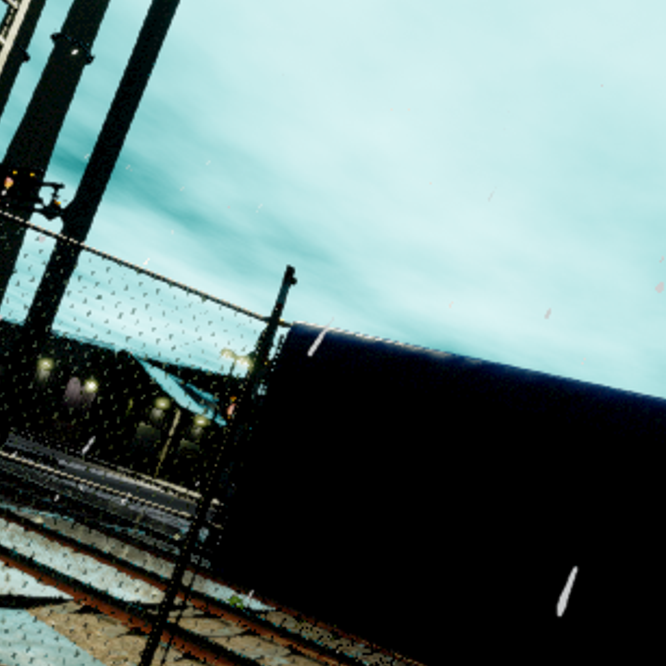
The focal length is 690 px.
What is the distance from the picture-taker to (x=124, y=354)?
2109 inches

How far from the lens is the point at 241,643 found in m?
8.05

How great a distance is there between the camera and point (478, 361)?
451cm

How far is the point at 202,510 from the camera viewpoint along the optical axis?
5032mm

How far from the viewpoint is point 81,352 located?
184ft

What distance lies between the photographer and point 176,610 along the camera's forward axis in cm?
881

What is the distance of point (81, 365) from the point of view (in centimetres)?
5558

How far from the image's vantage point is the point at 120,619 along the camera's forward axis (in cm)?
707

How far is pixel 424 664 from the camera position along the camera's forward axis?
374 inches
